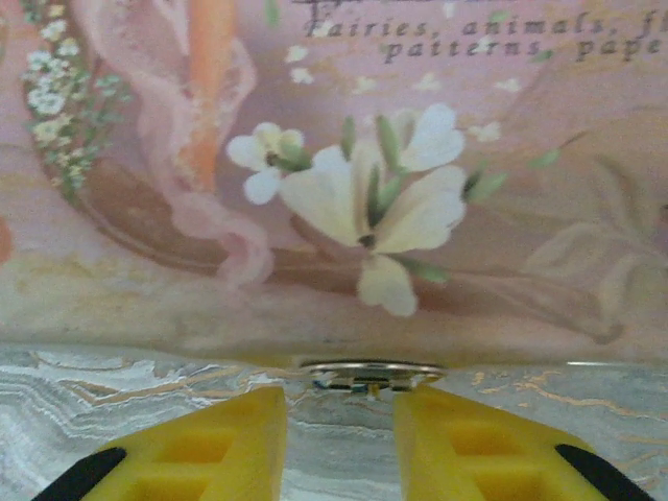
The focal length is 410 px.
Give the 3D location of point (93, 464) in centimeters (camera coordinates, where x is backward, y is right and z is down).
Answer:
(-6.1, -3.6, 3.2)

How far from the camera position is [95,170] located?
62 mm

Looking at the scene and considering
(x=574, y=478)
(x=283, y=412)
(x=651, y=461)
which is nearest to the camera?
(x=574, y=478)

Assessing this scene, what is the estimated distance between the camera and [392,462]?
13.1 cm

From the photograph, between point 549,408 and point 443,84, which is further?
point 549,408

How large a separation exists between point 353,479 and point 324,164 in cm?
11.2

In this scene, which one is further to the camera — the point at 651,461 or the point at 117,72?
the point at 651,461

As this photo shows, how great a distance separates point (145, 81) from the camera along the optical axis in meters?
0.065

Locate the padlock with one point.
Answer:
(371, 374)

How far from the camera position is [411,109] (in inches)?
2.39

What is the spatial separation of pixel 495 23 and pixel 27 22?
0.076 m

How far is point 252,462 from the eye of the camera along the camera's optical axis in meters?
0.063

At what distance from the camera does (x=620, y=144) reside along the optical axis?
58mm

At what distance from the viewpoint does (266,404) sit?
0.080m

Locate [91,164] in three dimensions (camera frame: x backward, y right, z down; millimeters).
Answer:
(-62, -38, -13)

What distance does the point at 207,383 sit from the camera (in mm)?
139

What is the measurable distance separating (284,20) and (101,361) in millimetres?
132

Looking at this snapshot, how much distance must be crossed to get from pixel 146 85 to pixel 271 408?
0.062m
